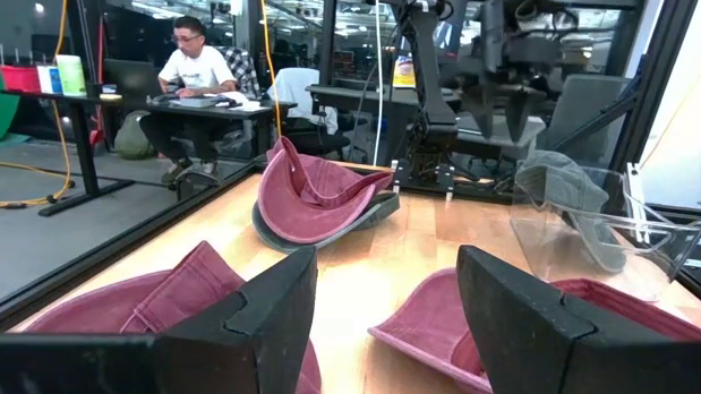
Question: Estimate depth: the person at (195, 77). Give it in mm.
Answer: About 2699 mm

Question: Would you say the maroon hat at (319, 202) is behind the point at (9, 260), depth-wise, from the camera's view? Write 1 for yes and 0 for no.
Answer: 0

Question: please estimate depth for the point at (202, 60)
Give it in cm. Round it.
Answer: About 269 cm

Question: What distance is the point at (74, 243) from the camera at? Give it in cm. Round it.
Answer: About 246 cm

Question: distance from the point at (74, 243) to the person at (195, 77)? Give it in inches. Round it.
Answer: About 55 in

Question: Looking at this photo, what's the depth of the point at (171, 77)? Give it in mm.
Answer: About 2697 mm

